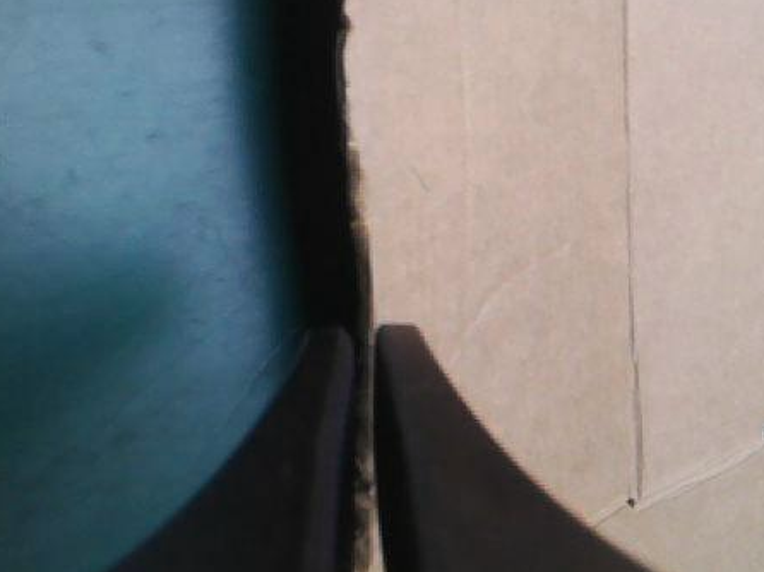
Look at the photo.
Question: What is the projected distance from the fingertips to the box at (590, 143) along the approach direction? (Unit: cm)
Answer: About 10.7 cm along the axis.

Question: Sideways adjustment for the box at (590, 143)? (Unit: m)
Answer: Close to 0.060 m right.

